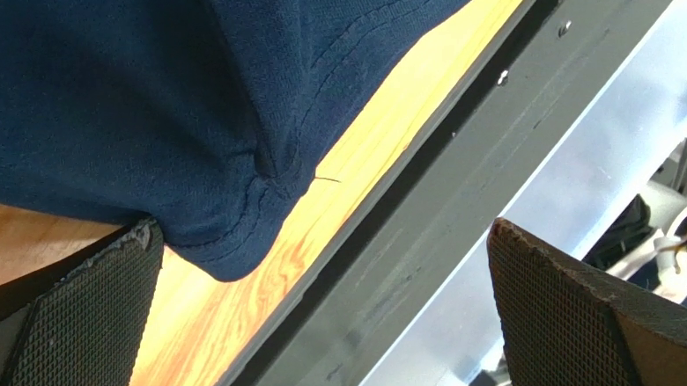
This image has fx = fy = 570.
**What is the depth value of point (535, 98)?**
27.9 cm

**How far away from the viewer does point (513, 105) sit?**
26.7 cm

**Looking from the camera, how much further away is point (234, 313) than point (411, 15)?**
5.9 cm

**What's the distance to point (242, 18) from the camera position?**
10.9 cm

**So how far away from us is point (6, 365) in this picture?**
7.8 cm

**What is the depth value of point (138, 319)?**
13.3 cm

